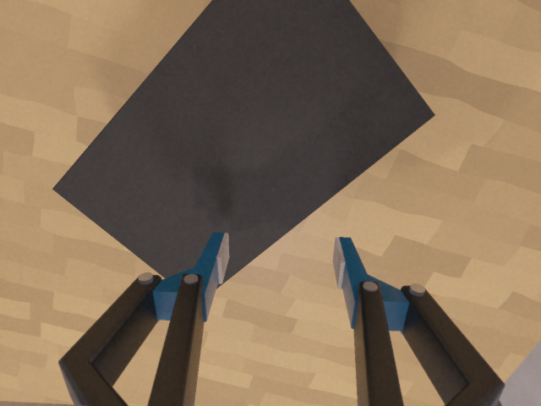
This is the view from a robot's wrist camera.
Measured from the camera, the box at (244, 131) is 14.7 centimetres away.
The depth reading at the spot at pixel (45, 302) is 29.4 centimetres.
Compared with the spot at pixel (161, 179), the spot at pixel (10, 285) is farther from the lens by 13.0 centimetres.
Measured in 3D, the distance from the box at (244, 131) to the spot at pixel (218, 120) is 1.2 centimetres.
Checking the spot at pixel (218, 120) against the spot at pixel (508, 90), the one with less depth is the spot at pixel (218, 120).
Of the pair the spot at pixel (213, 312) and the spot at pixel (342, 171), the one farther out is the spot at pixel (213, 312).
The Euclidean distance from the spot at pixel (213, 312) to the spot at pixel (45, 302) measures 14.3 centimetres.
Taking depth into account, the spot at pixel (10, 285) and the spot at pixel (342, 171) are 29.3 centimetres apart.
